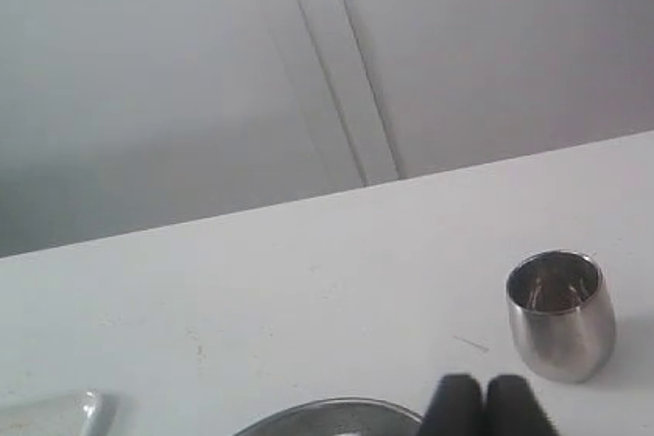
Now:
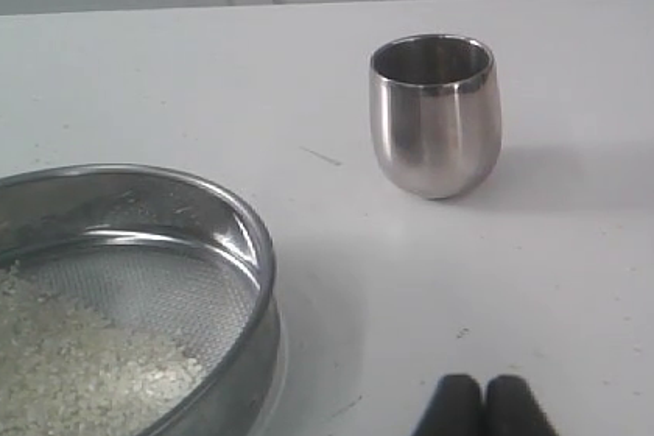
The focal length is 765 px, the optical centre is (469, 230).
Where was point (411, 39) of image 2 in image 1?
[534, 259]
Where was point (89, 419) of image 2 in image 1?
out of view
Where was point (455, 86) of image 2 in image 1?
[577, 308]
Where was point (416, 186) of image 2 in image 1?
[554, 375]
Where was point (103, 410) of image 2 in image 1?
out of view
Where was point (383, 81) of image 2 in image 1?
[521, 310]
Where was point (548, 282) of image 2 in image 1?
out of view
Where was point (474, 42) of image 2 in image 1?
[584, 257]
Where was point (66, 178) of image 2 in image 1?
[302, 413]
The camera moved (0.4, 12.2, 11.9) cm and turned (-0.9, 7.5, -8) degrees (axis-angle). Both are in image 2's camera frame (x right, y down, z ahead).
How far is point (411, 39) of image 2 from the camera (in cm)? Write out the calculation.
Match in image 1: (534, 259)
Lens distortion: small
Corrected for the turn = (534, 259) rotated by (0.9, -7.5, 8) degrees = (430, 249)
Parallax in y = 249 − 39 = 210 px
Pixels from centre = 249 − 230 = 19 px
Depth = (focal length × move down − pixels from centre × move ahead) ÷ parallax = (765 × 12.2 − 19 × 11.9) ÷ 210 = (9333 − 226.1) ÷ 210 = 9106.9 ÷ 210 = 43.4 cm
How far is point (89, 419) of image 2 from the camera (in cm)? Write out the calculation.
Match in image 1: out of view, so can't triangulate
Depth ≈ 31.2 cm
